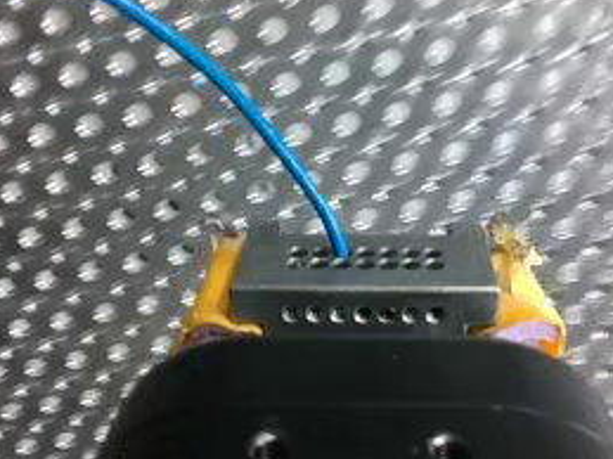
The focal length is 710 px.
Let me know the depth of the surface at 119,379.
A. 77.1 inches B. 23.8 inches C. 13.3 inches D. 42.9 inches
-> C.
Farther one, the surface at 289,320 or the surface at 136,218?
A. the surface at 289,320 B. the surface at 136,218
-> B.
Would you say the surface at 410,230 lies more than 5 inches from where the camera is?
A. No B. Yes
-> B.
